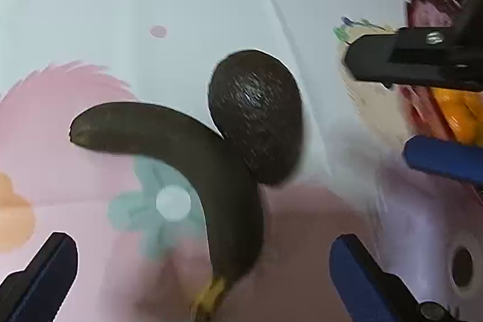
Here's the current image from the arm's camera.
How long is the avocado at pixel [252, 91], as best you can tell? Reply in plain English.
close to 7.4 centimetres

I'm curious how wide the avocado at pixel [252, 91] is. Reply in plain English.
5.3 centimetres or so.

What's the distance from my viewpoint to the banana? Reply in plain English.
Close to 18.6 centimetres.

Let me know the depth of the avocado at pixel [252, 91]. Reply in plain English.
I'd estimate 18.7 centimetres.

